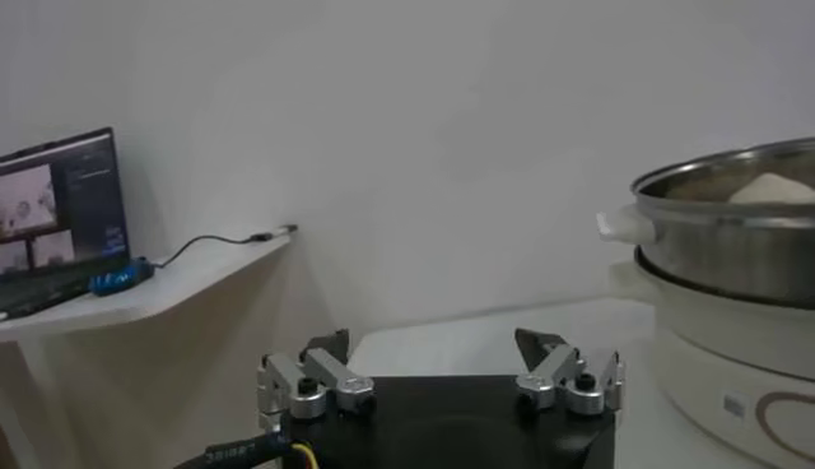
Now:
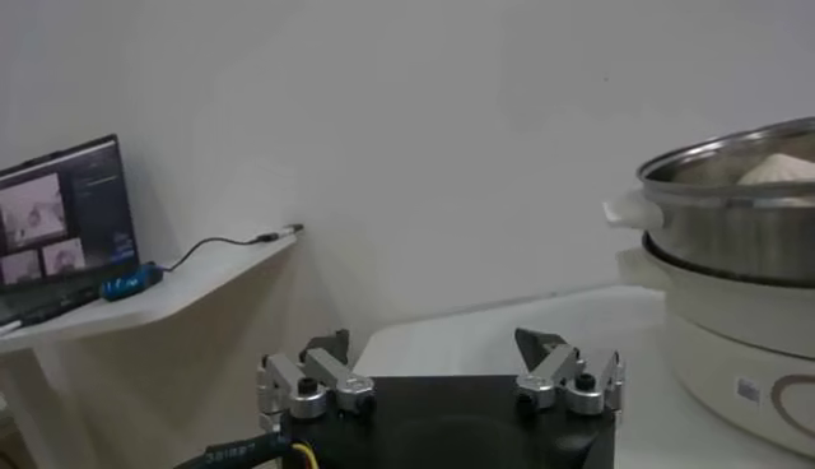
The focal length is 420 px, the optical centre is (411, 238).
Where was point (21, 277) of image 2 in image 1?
[7, 268]
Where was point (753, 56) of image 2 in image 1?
[747, 77]
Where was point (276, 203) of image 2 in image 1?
[272, 202]
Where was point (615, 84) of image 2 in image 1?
[612, 98]
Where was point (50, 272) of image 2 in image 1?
[38, 264]
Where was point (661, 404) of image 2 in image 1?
[648, 417]
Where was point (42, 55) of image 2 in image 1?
[39, 44]
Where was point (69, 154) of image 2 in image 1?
[62, 146]
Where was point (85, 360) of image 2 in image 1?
[70, 354]
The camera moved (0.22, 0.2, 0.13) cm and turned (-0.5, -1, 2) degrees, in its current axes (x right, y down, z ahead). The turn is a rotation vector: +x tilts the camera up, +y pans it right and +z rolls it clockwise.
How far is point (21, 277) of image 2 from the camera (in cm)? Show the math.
Same point in image 1: (7, 268)
Lens distortion: small
With the camera's turn undone = (7, 268) rotated by (0.5, 1, -2) degrees = (22, 278)
Parallax in x = 22 − 21 = 1 px, too small to triangulate
Estimated depth ≈ 80.4 cm
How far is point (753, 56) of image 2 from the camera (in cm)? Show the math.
Same point in image 1: (747, 77)
Lens distortion: small
With the camera's turn undone = (747, 77) rotated by (0.5, 1, -2) degrees = (754, 58)
Parallax in y = 58 − 56 = 2 px, too small to triangulate
Estimated depth ≈ 57.3 cm
